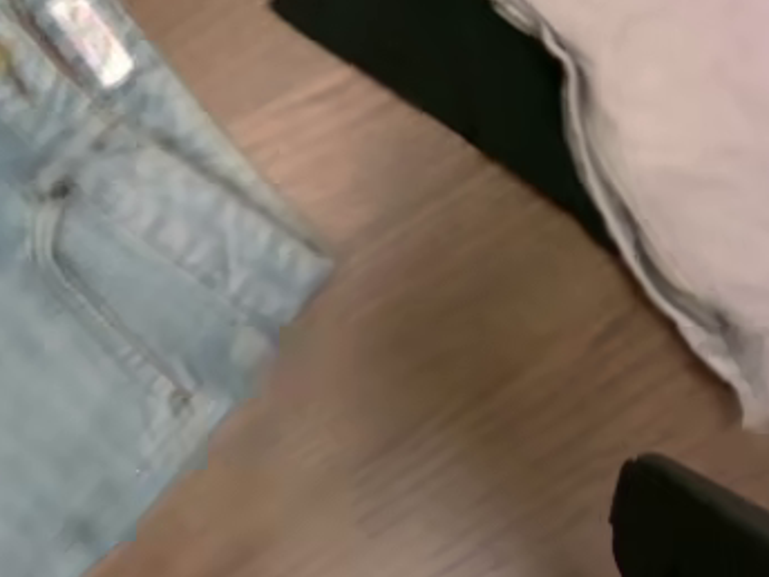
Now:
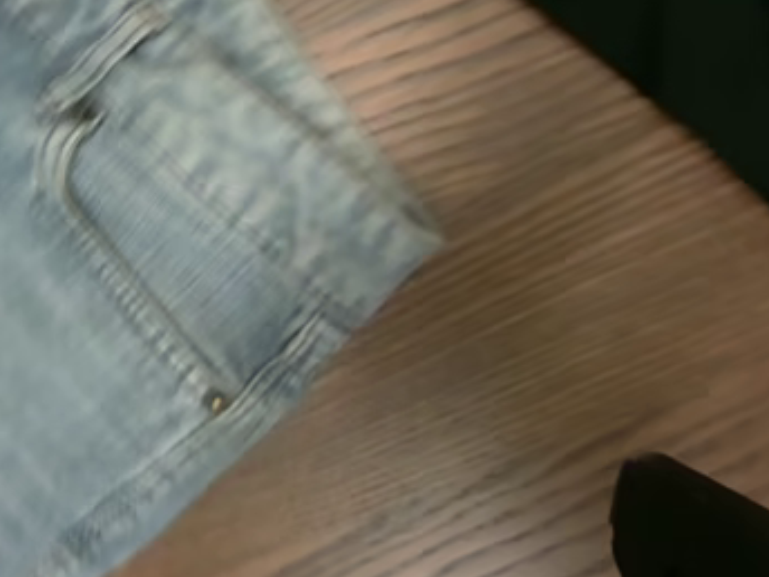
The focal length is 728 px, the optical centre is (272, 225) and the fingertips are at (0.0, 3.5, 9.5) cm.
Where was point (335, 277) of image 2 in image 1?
[258, 295]
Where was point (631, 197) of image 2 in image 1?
[472, 217]
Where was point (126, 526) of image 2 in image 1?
[114, 513]
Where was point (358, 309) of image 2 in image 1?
[278, 318]
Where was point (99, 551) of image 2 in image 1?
[95, 536]
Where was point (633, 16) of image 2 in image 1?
[457, 89]
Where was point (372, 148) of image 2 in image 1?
[279, 198]
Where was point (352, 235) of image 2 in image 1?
[268, 264]
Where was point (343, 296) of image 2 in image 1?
[265, 309]
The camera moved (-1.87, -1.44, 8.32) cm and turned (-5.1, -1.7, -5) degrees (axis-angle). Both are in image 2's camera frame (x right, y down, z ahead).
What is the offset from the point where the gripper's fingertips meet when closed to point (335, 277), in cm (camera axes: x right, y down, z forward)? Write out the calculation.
In image 1: (258, 295)
Lens distortion: small
Corrected for the turn = (258, 295) rotated by (5.1, 1.7, 5) degrees = (276, 230)
Shift in x = 276 - 335 = -59 px
Pixels from centre = 276 - 272 = 4 px
Depth = (focal length · move right - pixels from centre · move ahead) / shift = (728 · (-1.87) - 4 · 8.32) / (-59) = (-1361.36 - 33.28) / (-59) = -1394.64 / (-59) = 23.6 cm
Right of the camera = (x - centre x) · depth / focal length = (335 - 272) · 23.6 / 728 = 2.0 cm
Down from the camera = (y - centre y) · depth / focal length = (277 - 225) · 23.6 / 728 = 1.7 cm
Offset = (right, down, depth) - fingertips = (2.0, 1.7, 23.6) - (0.0, 3.5, 9.5) = (2.0, -1.8, 14.1) cm
Would the fingertips close on that exact spot? no
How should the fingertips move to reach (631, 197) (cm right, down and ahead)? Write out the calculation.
In image 1: (472, 217)
Lens distortion: small
Corrected for the turn = (472, 217) rotated by (5.1, 1.7, 5) degrees = (499, 170)
Shift in x = 499 - 631 = -132 px
Pixels from centre = 499 - 272 = 227 px
Depth = (focal length · move right - pixels from centre · move ahead) / shift = (728 · (-1.87) - 227 · 8.32) / (-132) = (-1361.36 - 1888.64) / (-132) = -3250 / (-132) = 24.6 cm
Right of the camera = (x - centre x) · depth / focal length = (631 - 272) · 24.6 / 728 = 12.1 cm
Down from the camera = (y - centre y) · depth / focal length = (197 - 225) · 24.6 / 728 = -0.9 cm
Offset = (right, down, depth) - fingertips = (12.1, -0.9, 24.6) - (0.0, 3.5, 9.5) = (12.1, -4.4, 15.1) cm
Would the fingertips close on that exact spot? no
